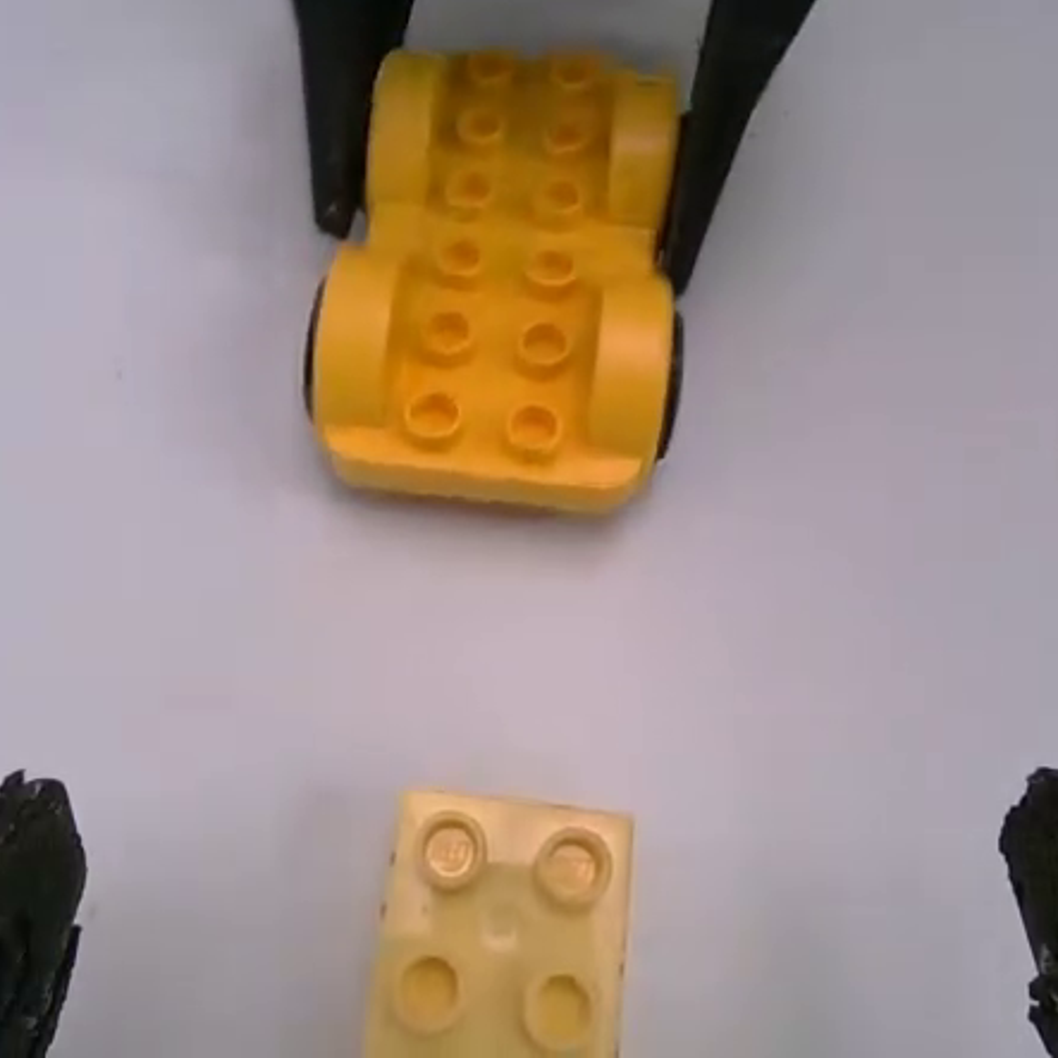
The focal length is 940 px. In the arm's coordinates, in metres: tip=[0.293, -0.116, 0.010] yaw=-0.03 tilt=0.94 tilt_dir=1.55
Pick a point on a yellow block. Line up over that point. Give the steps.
Yellow block: pixel (500, 961)
Going straight down, the gripper lands at: (533, 862)
Offset right in the picture ≈ -0.005 m
Offset up in the picture ≈ -0.012 m
Picture right, in the arm's axes = (cos(yaw), sin(yaw)) = (cos(-0.03), sin(-0.03)) = (1.000, -0.030)
Picture up, in the arm's axes = (-sin(yaw), cos(yaw)) = (0.030, 1.000)
Move = offset right * picture right + offset up * picture up = -0.005 * (1.000, -0.030) + (-0.012) * (0.030, 1.000) = (-0.005, -0.012) m
New position = tip + move = (0.293, -0.116) + (-0.005, -0.012) = (0.288, -0.128) m
Distance to move = sqrt((-0.005)^2 + (-0.012)^2) = 0.013 m
Lined up before the move (within 0.02 m)? 0.013 < 0.02, so yes
